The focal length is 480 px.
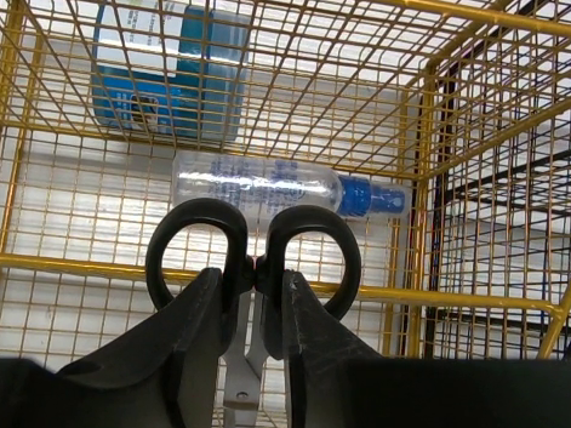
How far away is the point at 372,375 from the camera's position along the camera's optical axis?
0.04m

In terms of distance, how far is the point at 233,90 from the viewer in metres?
0.23

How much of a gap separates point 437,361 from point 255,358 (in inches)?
5.70

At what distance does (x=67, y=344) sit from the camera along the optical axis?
0.28 metres

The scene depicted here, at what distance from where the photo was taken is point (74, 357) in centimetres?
28.3

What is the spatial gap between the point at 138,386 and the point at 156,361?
0.053ft

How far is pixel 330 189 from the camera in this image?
26.8 centimetres

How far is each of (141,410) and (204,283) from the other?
2.67 inches

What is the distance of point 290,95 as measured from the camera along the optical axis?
1.061ft

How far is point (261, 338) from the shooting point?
0.16m

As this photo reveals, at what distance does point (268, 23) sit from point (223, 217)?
230mm

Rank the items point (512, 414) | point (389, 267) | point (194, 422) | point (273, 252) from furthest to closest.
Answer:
point (389, 267) → point (273, 252) → point (194, 422) → point (512, 414)

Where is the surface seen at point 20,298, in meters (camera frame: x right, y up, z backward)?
(-0.161, -0.051, -0.280)

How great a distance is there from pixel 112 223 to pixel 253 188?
3.88 inches

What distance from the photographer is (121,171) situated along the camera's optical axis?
0.977ft

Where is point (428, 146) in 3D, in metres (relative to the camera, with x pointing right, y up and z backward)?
(0.091, 0.043, -0.309)

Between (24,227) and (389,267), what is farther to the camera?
(389,267)

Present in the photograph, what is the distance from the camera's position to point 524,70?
8.55 inches

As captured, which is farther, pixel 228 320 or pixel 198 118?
pixel 198 118

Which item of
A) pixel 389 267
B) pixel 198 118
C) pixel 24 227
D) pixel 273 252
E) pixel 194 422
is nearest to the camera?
pixel 194 422

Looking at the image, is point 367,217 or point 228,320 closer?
point 228,320

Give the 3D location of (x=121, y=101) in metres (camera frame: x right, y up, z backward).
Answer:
(-0.080, 0.055, -0.230)
